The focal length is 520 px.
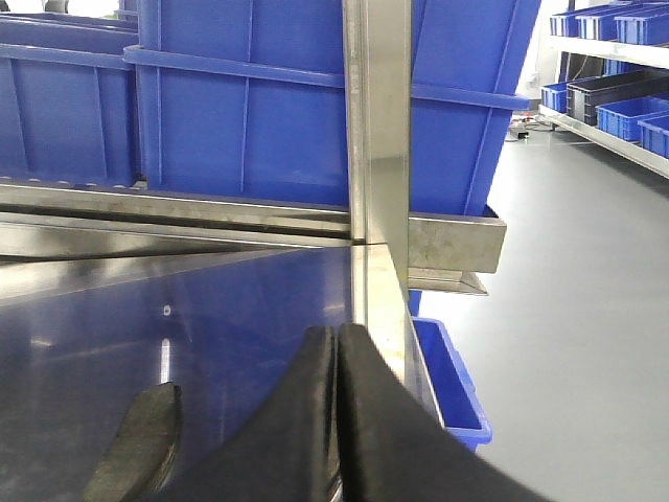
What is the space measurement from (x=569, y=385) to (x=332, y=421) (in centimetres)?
166.5

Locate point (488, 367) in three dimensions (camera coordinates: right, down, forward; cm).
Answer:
(48.5, 42.2, 163.8)

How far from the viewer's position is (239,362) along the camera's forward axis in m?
0.397

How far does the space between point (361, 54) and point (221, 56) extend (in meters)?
0.179

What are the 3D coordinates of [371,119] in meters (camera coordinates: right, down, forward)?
(0.038, -0.118, 0.534)

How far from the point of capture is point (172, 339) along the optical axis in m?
0.431

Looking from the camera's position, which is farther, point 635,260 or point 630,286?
point 635,260

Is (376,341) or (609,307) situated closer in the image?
(376,341)

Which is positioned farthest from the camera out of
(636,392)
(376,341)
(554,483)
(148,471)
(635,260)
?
(635,260)

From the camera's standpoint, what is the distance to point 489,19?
23.23 inches

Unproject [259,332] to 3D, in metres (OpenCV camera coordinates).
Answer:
(-0.063, 0.083, 0.435)

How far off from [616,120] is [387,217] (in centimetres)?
330.6

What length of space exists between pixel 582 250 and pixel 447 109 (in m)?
2.007

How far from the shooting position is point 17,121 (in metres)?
0.650

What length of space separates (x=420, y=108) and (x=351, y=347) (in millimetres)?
554

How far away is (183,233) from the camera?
1.945ft

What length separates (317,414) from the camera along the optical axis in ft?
0.266

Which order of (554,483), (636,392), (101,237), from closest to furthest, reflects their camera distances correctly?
1. (101,237)
2. (554,483)
3. (636,392)

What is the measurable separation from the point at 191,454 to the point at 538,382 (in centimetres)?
146.7

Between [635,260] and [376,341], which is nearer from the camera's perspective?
[376,341]

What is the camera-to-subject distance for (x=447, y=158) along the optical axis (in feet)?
2.145

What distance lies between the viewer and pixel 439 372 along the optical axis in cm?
110.5

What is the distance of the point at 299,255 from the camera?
566 mm
